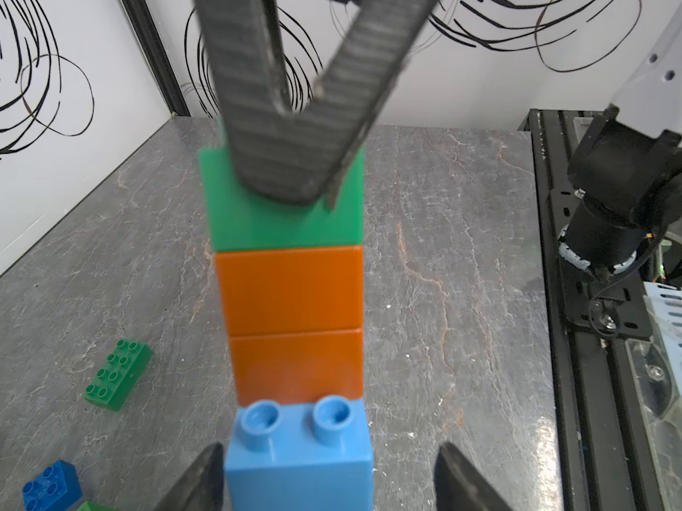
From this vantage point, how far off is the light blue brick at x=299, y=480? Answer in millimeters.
It's 73 mm away.
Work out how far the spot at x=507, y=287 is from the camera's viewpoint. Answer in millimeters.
About 386 mm from the camera.
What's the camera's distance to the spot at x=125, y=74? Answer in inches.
Maybe 26.8 in.
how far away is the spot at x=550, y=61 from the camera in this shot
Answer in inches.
Looks like 21.9 in.
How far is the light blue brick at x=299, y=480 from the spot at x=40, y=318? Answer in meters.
Somewhere around 0.510 m.
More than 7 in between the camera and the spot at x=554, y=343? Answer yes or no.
Yes.
